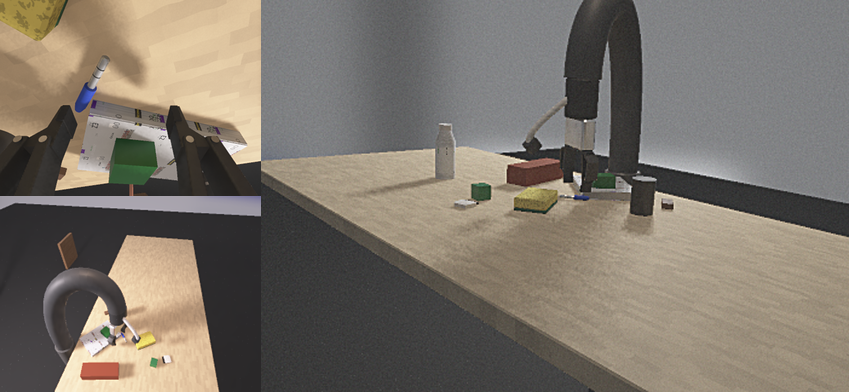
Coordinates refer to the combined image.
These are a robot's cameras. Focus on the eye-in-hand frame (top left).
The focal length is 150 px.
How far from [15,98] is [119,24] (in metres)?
0.115

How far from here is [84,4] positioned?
0.282 ft

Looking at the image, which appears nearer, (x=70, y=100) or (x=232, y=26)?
(x=232, y=26)

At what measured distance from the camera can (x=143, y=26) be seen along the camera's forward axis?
94 mm

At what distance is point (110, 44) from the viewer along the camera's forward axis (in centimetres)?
10.2

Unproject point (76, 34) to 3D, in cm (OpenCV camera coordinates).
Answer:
(-3.5, -4.1, 9.8)

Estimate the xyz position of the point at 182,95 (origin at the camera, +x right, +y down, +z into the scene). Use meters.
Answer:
(0.047, -0.003, 0.134)

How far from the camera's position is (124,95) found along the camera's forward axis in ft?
0.439

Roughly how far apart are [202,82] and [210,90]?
0.045ft

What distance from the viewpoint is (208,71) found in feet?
0.384

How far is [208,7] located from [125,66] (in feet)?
0.208

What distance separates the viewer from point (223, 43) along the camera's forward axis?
0.101 meters

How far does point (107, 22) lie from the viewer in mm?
93

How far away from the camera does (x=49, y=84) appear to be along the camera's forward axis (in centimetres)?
12.5

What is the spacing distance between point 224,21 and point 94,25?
0.081 metres
